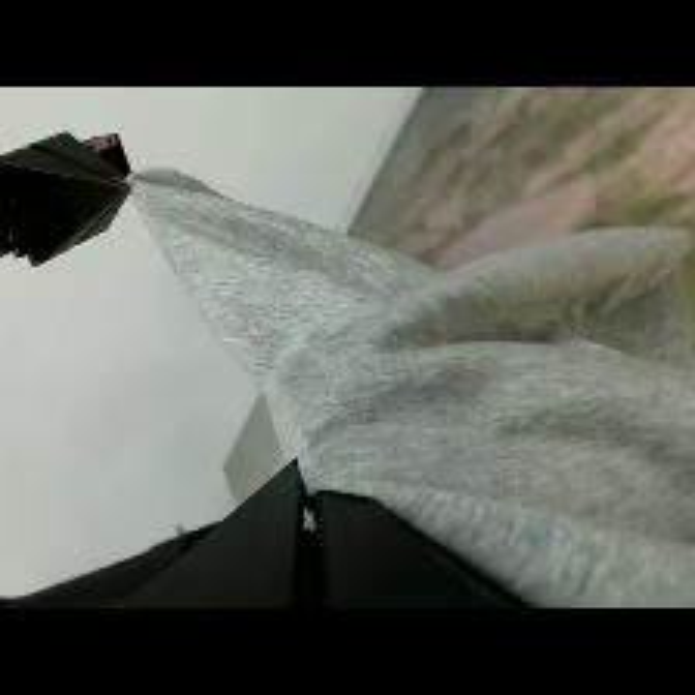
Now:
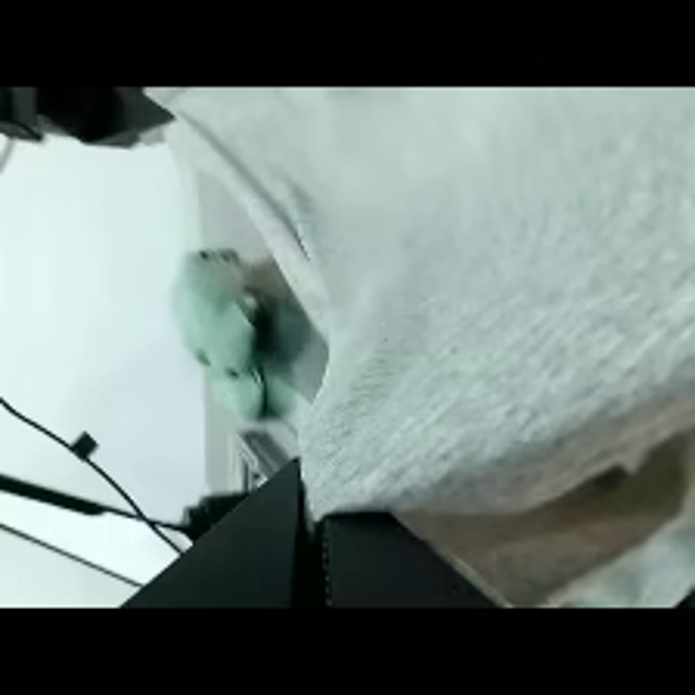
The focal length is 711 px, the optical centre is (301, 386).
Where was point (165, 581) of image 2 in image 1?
on the gripper
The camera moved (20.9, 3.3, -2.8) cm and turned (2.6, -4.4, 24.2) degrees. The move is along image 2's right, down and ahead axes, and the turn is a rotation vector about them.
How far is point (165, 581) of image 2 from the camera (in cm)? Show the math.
Match in image 1: it moves with the camera, so can't triangulate
Estimated depth: about 14.2 cm
